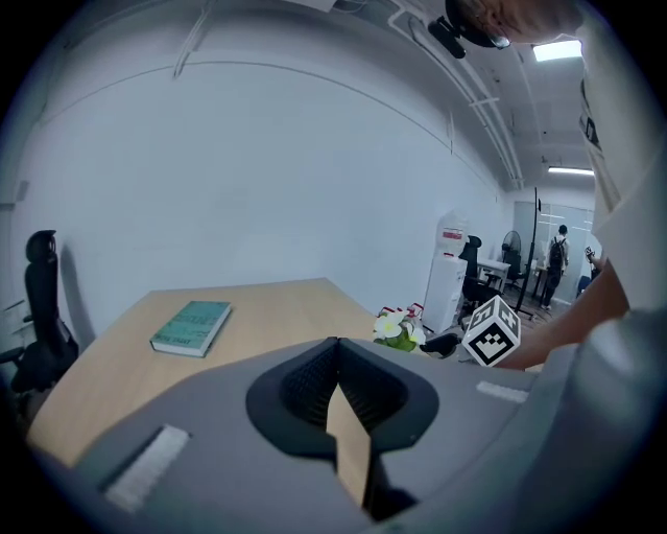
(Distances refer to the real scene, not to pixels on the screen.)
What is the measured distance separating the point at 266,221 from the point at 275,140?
44.3 cm

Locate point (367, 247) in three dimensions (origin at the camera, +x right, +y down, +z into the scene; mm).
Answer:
(240, -139, 1086)

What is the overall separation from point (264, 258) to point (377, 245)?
761 mm

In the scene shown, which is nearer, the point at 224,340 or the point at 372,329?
the point at 224,340

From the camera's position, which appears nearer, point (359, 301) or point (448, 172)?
point (359, 301)

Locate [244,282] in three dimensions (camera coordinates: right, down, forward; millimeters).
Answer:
(-483, 86, 795)

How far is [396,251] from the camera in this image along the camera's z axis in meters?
1.221

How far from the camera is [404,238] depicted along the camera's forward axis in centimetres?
123.2

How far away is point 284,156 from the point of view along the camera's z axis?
2.373ft

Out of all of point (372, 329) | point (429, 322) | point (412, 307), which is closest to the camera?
point (372, 329)

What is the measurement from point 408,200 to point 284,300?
118.6 cm

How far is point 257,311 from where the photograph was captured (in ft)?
1.730

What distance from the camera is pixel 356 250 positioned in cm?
104.9

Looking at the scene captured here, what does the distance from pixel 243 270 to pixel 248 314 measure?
14.23 inches

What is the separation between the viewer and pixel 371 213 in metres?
1.033

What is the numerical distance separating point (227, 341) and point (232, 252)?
1.712ft

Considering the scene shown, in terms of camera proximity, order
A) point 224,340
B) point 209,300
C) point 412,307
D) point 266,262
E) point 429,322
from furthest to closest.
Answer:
point 429,322, point 412,307, point 266,262, point 209,300, point 224,340

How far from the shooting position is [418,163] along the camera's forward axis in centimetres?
112.8

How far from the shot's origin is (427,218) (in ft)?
4.332

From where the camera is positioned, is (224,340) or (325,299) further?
(325,299)

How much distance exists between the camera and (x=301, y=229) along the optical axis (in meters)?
0.860

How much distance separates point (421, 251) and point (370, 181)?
82.7cm

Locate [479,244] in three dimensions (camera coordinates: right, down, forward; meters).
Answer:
(1.915, -0.300, 1.634)
